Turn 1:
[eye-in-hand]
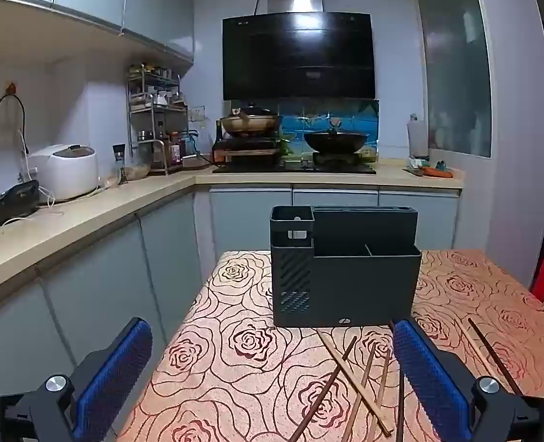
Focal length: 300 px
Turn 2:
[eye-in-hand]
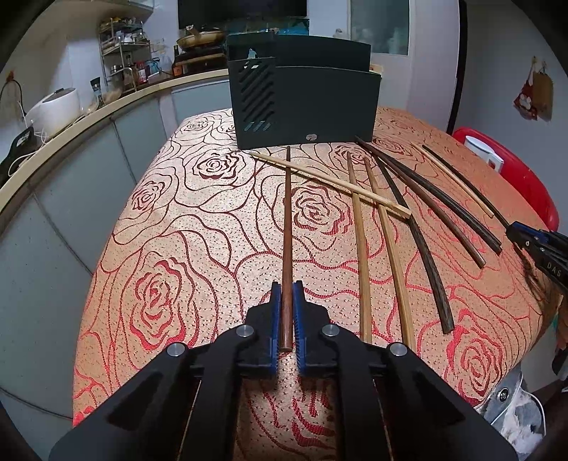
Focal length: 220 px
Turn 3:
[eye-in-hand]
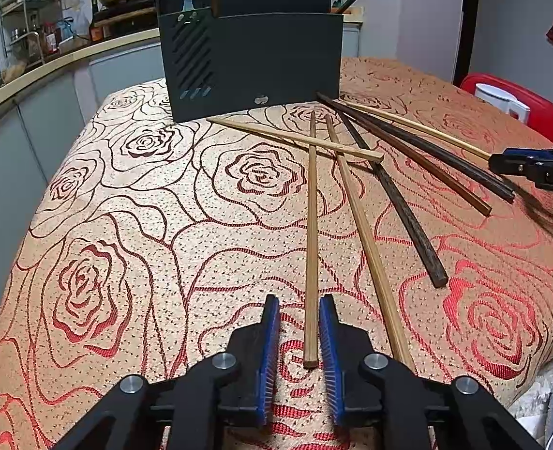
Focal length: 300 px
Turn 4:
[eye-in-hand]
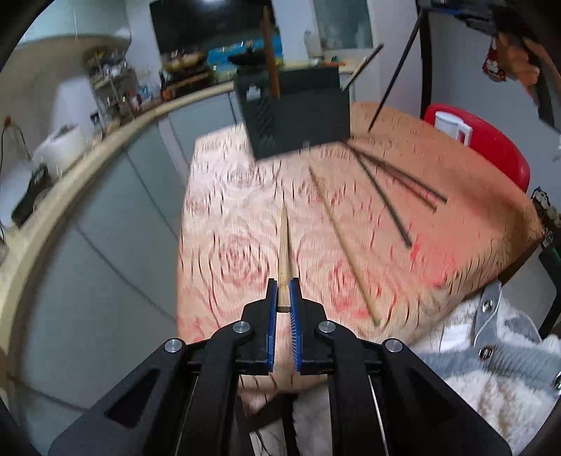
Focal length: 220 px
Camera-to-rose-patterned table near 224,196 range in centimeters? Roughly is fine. Around 33 centimeters.
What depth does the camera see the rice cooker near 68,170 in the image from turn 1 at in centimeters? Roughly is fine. Around 89 centimeters.
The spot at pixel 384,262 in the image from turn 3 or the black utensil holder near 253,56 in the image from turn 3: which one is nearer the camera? The spot at pixel 384,262 in the image from turn 3.
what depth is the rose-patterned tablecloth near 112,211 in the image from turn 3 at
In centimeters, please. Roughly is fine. Around 19 centimeters.
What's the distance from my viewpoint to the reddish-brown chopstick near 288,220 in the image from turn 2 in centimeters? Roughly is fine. Around 18 centimeters.
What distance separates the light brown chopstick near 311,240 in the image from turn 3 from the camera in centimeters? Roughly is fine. Around 16 centimeters.
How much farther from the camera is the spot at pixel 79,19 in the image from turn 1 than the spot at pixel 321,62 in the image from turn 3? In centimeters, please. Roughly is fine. 40 centimeters.
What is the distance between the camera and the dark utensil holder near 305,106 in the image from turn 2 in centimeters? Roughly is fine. Around 25 centimeters.
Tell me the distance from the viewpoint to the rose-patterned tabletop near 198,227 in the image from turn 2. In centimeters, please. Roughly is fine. Around 18 centimeters.
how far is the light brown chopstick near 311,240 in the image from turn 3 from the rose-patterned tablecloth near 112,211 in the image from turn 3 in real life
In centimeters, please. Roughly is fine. Around 14 centimeters.
